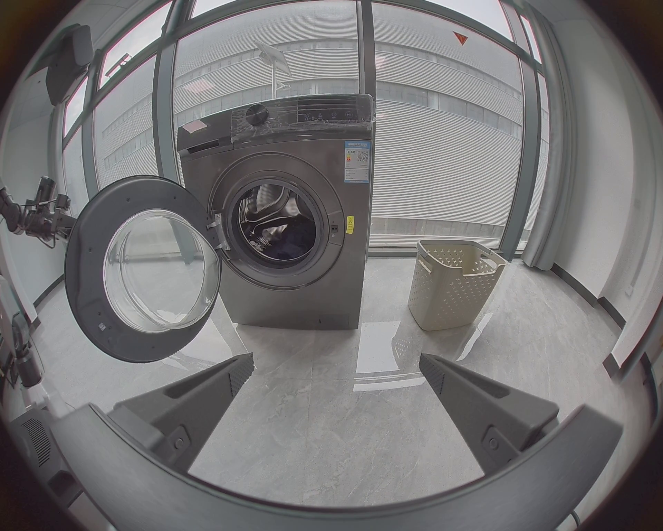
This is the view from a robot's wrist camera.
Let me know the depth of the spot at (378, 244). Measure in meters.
1.383 meters from the camera.
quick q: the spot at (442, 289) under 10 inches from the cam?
Nope
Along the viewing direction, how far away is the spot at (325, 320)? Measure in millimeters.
I'd say 729 millimeters.
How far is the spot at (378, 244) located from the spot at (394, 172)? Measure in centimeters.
Just about 55.2 centimeters.
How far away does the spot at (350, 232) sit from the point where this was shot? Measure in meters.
Its depth is about 0.533 meters.
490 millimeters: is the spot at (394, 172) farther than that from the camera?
Yep
